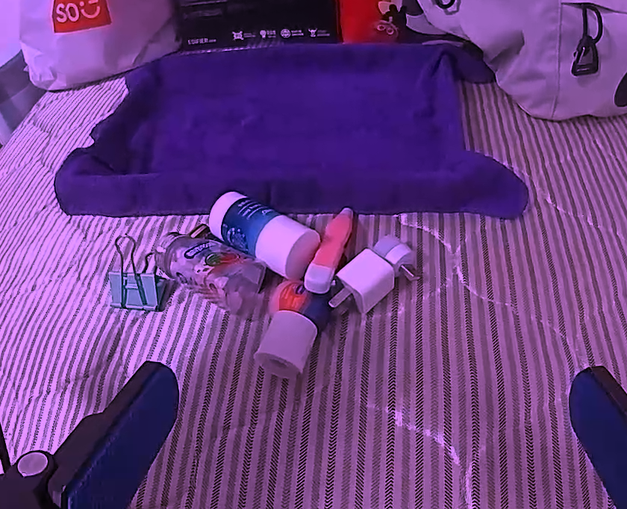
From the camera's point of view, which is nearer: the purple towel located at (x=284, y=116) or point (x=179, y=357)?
point (x=179, y=357)
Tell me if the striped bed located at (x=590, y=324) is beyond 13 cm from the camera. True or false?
true
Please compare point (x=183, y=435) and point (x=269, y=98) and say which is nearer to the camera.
point (x=183, y=435)
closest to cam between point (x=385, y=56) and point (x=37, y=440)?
point (x=37, y=440)
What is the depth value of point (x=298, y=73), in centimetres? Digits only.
46.4
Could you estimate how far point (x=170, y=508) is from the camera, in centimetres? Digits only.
22.9
